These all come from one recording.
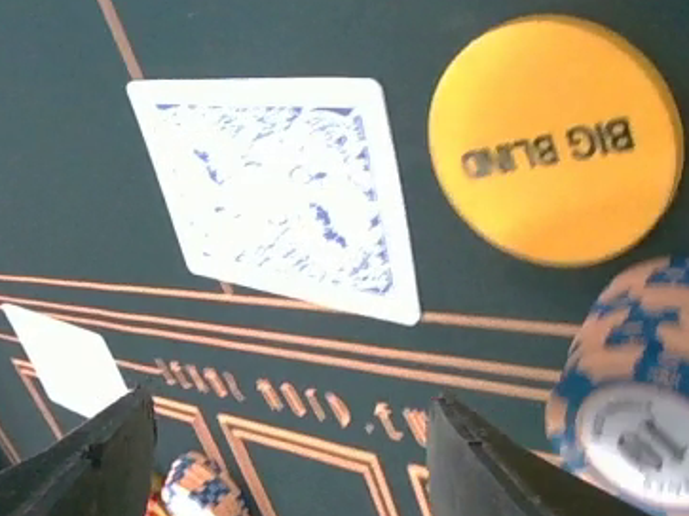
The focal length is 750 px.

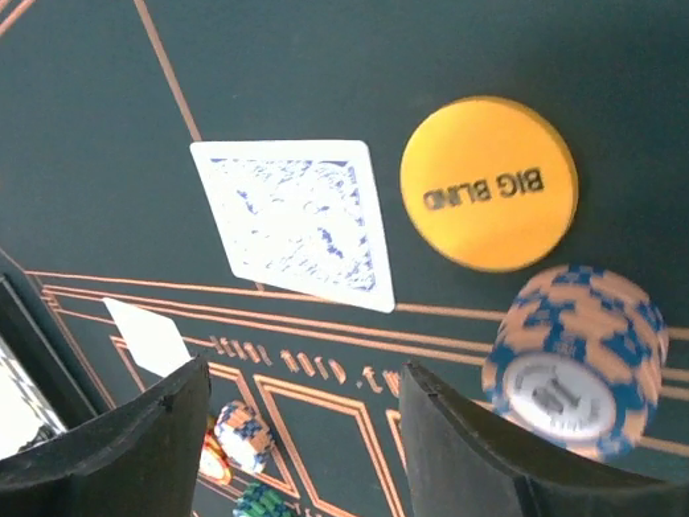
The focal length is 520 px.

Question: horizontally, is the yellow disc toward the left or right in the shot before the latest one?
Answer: right

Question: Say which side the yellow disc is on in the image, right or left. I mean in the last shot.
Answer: right

